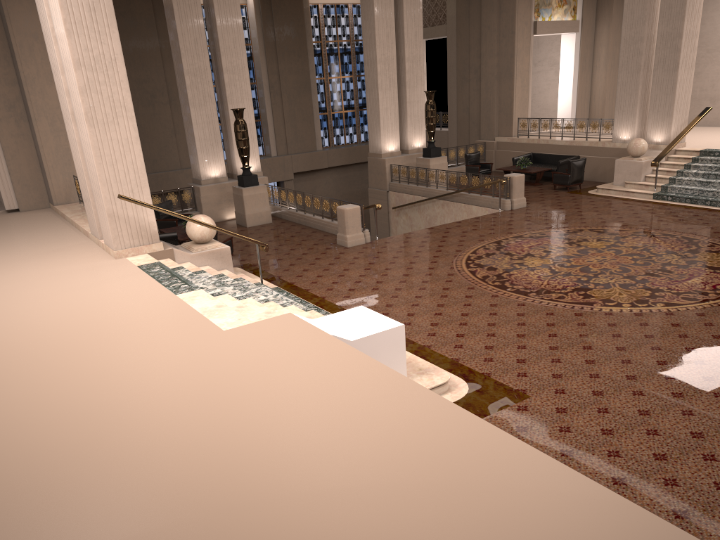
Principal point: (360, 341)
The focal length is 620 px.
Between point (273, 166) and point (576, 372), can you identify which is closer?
point (576, 372)

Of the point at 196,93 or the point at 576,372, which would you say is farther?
the point at 196,93

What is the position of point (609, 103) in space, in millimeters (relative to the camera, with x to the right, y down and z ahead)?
(9240, -8827, 22965)

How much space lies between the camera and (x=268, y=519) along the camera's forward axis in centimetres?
351

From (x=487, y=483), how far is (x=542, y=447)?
2.22 metres

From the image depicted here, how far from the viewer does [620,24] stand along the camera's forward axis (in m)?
22.1

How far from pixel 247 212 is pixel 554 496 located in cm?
1325

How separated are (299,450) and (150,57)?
20.7 meters

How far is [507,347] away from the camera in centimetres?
779

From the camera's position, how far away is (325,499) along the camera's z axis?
3.65 m

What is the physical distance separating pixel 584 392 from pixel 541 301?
293 cm

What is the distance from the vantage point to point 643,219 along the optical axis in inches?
531

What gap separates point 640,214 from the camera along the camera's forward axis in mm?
13989

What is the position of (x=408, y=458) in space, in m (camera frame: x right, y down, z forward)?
(0.31, 0.76, 3.98)

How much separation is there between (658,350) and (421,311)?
10.6 feet

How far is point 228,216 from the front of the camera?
1663 cm

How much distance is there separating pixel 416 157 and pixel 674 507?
16257 millimetres

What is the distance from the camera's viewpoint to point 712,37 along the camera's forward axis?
19953 millimetres

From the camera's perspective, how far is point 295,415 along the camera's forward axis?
4599 millimetres

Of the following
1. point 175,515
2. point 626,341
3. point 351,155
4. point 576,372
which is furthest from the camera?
point 351,155

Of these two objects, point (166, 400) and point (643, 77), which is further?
point (643, 77)

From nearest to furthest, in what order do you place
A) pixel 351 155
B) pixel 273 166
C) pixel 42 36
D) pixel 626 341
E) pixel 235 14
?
pixel 626 341, pixel 42 36, pixel 235 14, pixel 273 166, pixel 351 155

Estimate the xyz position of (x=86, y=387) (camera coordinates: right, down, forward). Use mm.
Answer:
(-2343, 393, 5301)
